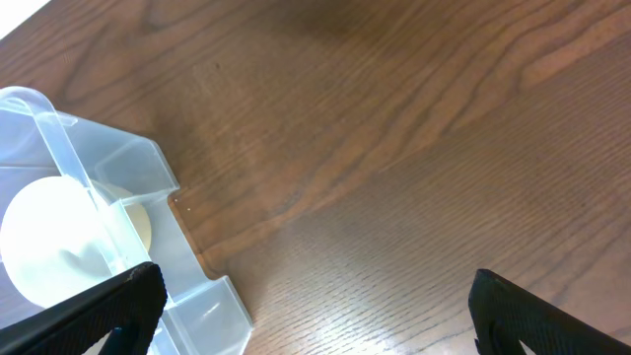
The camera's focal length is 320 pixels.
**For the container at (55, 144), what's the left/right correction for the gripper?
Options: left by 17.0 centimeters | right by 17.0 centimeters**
left by 17.0 centimeters

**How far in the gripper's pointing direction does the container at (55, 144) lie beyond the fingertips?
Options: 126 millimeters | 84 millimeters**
126 millimeters

